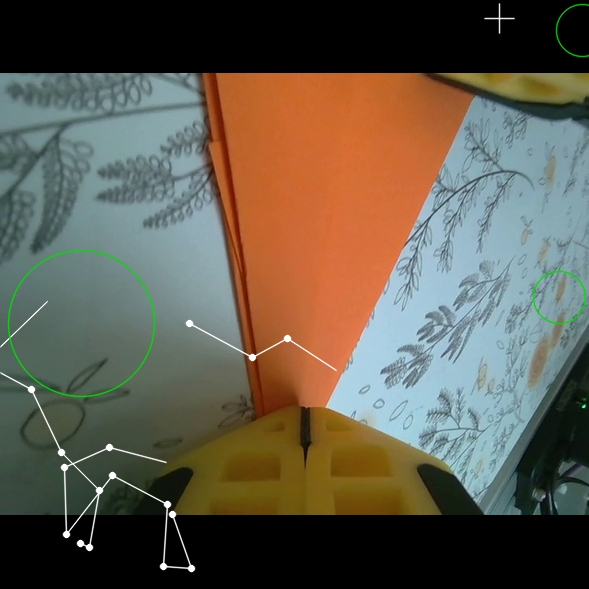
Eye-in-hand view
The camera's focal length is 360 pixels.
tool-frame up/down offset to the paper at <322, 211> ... up 5.3 cm
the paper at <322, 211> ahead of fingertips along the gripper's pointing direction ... 1.5 cm
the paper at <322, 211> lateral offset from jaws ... right 0.4 cm
